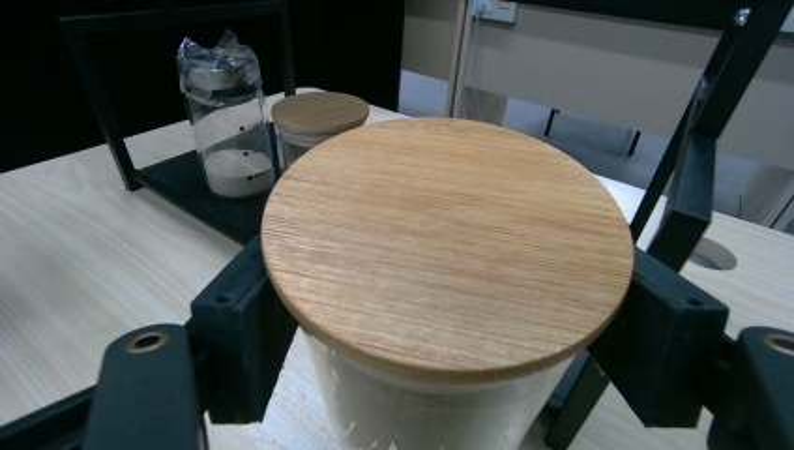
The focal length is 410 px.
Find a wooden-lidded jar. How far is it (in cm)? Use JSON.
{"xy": [446, 246], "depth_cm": 6.1}
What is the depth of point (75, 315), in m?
0.246
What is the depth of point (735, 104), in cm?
15.8
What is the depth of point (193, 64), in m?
0.278
